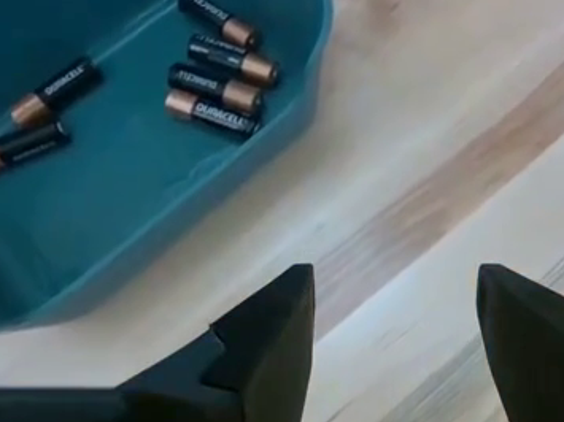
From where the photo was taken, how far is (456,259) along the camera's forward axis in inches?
9.25

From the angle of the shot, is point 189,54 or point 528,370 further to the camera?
point 189,54

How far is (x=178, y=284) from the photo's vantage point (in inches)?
10.04

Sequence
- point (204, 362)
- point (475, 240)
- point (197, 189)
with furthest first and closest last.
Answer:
point (475, 240), point (197, 189), point (204, 362)

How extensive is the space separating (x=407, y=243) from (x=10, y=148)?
0.204 m

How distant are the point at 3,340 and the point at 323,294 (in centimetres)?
15.3

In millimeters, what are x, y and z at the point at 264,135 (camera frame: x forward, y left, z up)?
(215, 7, 31)

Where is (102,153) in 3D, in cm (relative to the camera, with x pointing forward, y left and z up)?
(28.0, 9.2, 3.0)

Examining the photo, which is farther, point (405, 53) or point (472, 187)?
point (405, 53)

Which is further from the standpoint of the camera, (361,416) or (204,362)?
(361,416)

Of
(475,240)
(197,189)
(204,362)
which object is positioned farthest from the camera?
(475,240)

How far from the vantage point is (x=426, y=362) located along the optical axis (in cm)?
22.5

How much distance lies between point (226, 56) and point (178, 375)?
0.225 metres

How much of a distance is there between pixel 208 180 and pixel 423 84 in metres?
0.127

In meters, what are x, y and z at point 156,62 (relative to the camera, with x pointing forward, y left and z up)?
(0.288, 0.067, 0.081)

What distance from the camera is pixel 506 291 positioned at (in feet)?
0.275

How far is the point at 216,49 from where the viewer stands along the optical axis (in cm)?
26.8

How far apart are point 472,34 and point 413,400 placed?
190 millimetres

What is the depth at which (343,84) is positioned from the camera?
0.270 m

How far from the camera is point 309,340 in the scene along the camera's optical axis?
98 mm

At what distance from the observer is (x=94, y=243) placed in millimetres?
268

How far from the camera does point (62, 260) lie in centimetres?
26.7
